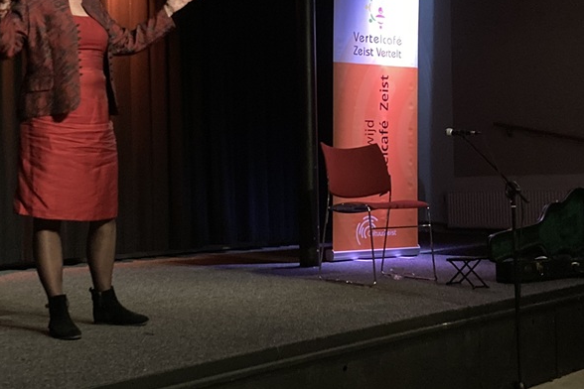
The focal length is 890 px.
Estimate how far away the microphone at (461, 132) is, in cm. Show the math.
Edges: (445, 131), (481, 132)
Real span across the line of sight: about 15.6 cm
Apparent span = sqrt((481 - 445)^2 + (132 - 131)^2) = 36 px
Depth = focal length * real span / apparent span = 890 * 15.6 / 36 = 385.7 cm
